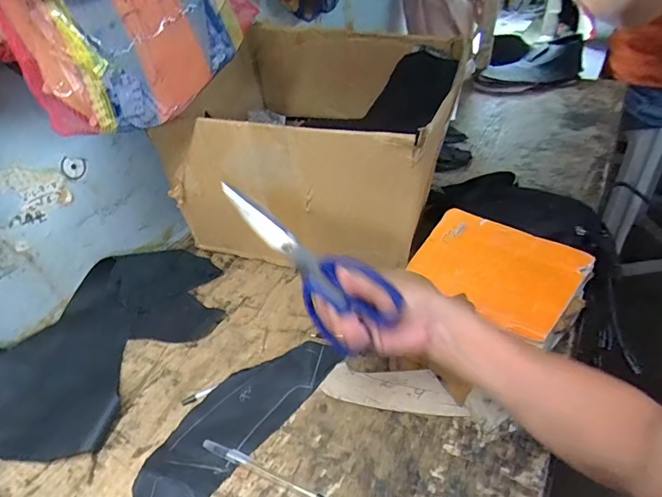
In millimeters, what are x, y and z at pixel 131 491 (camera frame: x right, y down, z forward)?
(-199, 242, 414)

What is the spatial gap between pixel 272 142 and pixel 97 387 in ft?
1.207

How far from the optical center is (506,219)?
603 millimetres

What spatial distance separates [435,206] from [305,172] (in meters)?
0.312

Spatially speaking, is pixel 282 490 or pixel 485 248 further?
pixel 485 248

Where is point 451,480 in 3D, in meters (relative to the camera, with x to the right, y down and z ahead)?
(0.115, 0.221, 0.406)

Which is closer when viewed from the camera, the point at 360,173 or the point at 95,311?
the point at 360,173

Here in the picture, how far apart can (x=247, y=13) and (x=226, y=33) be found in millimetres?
44

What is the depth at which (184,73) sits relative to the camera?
1.619ft

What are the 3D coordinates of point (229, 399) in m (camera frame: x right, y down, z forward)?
(-0.116, 0.174, 0.489)

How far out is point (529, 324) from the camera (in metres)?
0.504

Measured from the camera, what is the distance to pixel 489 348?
373 millimetres

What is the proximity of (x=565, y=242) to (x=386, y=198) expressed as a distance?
231 mm

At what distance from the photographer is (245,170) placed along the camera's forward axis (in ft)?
1.860

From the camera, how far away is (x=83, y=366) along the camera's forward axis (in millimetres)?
547

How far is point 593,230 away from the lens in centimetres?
56.4

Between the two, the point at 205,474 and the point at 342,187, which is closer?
the point at 205,474

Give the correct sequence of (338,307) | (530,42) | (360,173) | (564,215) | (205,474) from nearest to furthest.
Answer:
1. (338,307)
2. (205,474)
3. (360,173)
4. (564,215)
5. (530,42)

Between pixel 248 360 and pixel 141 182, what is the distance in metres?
0.335

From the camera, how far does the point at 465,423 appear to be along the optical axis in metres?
0.452

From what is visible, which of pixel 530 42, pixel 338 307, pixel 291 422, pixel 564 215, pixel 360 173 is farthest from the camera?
pixel 530 42

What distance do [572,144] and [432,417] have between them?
0.719 m

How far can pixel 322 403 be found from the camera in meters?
0.481
